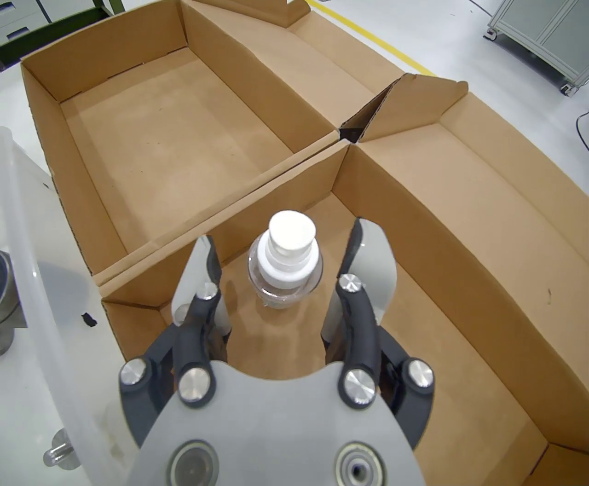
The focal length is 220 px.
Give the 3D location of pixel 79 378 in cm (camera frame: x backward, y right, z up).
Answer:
(-9.6, -9.7, -6.8)

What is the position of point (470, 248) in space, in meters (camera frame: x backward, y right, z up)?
(-0.152, 0.134, -0.010)

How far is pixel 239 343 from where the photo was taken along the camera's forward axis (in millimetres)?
184

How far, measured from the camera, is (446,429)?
6.50 inches

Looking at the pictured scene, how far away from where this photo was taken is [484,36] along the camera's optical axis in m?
1.86

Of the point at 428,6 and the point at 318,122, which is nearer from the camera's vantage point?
the point at 318,122

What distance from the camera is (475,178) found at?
225mm

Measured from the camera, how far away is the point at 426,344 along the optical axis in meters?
0.19

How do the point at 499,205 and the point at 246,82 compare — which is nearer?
the point at 499,205

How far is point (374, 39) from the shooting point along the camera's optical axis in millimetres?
1532

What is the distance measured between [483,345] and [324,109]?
25.5 centimetres

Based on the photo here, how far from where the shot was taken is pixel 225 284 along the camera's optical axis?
0.660 ft

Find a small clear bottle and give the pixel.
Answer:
(285, 270)

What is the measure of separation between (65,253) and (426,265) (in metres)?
0.27

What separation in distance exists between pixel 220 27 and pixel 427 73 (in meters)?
1.81

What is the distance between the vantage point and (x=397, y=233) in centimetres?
19.7

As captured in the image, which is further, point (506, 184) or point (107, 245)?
point (506, 184)

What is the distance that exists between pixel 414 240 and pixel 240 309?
163 mm
